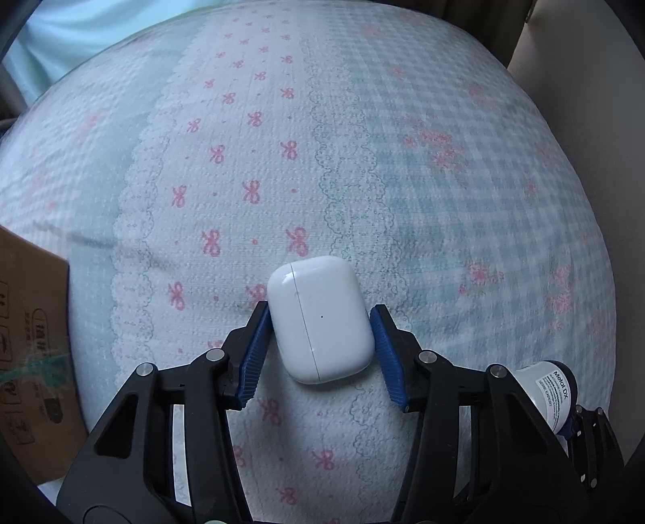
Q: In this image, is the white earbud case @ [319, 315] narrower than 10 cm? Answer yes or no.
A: yes
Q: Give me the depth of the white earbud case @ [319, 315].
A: 100 mm or so.
